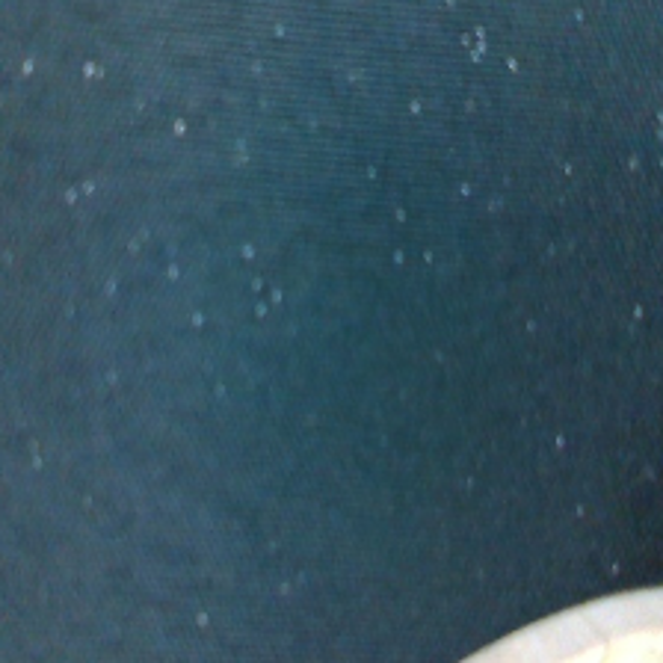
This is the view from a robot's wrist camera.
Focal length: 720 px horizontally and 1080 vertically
Operator: Estimate the distance from the camera to point [626, 480].
Robot: 0.073 m
Operator: Give me the range from the camera to point [158, 421].
Robot: 0.071 m
Operator: If I'm looking through this camera, how far away is point [448, 288]?
Robot: 0.072 m
